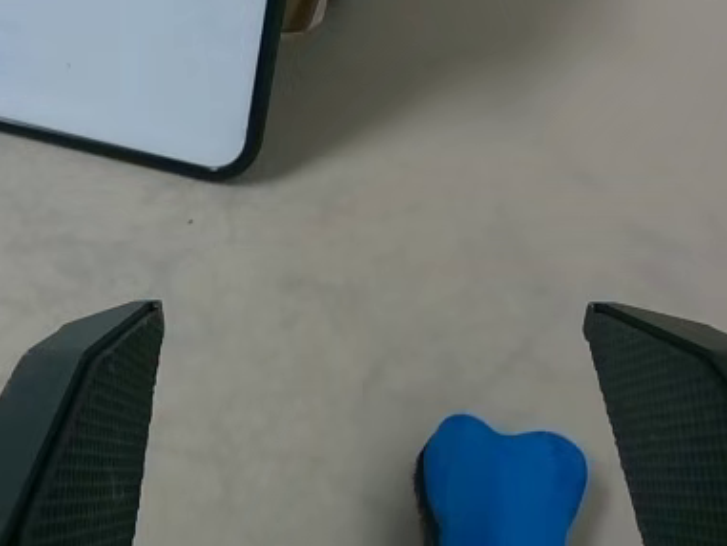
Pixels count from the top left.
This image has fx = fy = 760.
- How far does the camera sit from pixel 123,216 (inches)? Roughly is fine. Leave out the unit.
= 8
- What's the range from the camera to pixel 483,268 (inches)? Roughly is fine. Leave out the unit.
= 9
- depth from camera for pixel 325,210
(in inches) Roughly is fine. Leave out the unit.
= 9
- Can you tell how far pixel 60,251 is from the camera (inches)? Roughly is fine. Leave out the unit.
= 8
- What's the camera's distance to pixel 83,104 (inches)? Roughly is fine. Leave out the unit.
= 8
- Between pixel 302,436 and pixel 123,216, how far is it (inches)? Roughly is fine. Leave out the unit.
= 3
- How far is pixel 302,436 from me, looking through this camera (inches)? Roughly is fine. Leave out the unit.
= 7
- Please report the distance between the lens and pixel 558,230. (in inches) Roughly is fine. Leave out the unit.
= 9
